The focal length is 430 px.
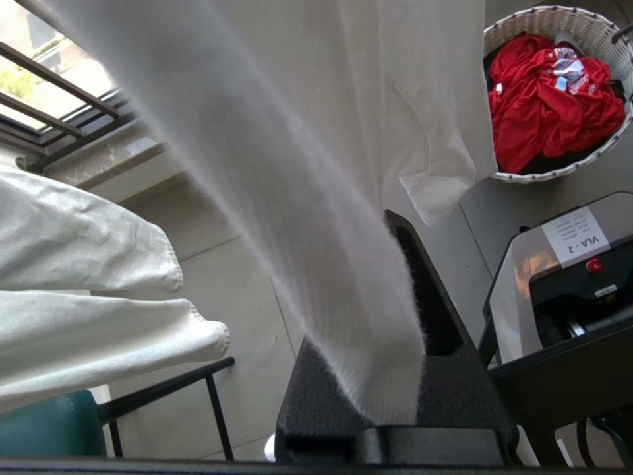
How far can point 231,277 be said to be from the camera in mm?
1429

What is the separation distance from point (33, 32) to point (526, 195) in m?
1.266

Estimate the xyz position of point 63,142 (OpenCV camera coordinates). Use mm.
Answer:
(-744, -279, 1290)

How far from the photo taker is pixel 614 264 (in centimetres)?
84.8

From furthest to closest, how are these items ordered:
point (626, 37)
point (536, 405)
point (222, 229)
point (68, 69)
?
point (222, 229)
point (68, 69)
point (626, 37)
point (536, 405)

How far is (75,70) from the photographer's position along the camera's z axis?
1.120m

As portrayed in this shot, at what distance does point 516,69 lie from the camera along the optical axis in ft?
2.891

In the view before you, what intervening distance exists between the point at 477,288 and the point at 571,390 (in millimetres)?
954

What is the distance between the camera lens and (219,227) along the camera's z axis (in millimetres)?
1457

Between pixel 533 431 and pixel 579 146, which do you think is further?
pixel 579 146

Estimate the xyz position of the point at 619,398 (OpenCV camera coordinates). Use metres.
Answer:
(0.189, 0.100, 0.255)

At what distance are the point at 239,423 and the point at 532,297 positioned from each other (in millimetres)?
983

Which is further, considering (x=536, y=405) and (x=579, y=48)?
(x=579, y=48)

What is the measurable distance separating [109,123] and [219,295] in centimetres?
61.4

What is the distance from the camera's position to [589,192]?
1109 millimetres

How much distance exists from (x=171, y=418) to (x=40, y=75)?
1.072 meters

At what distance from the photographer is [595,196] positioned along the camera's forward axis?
1102 mm

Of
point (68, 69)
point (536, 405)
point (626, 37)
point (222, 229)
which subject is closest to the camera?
point (536, 405)

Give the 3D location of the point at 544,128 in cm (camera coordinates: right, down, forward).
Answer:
(46.1, -22.1, 84.1)

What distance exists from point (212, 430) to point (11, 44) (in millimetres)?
1180

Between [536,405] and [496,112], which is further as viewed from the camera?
[496,112]

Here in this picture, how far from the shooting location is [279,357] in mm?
1356

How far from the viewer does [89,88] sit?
3.898 ft
